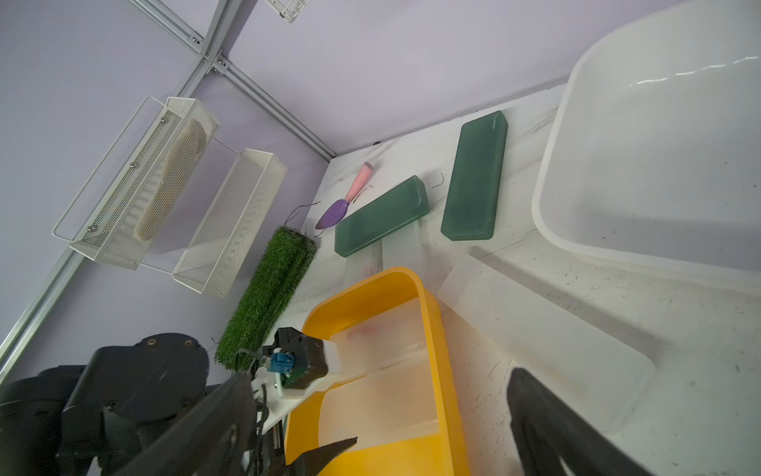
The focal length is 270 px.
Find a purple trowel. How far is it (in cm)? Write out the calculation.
Pixel: (331, 212)
Opposite edges: (322, 229), (372, 166)
Size in the image = √((372 - 322)² + (229 - 166)²) = 80 px
Real size ≈ 19.9 cm
Depth = focal length × real size / size in the image = 270 × 19.9 / 80 = 67.2 cm
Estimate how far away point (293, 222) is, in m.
0.80
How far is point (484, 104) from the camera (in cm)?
50.6
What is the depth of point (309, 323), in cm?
44.5
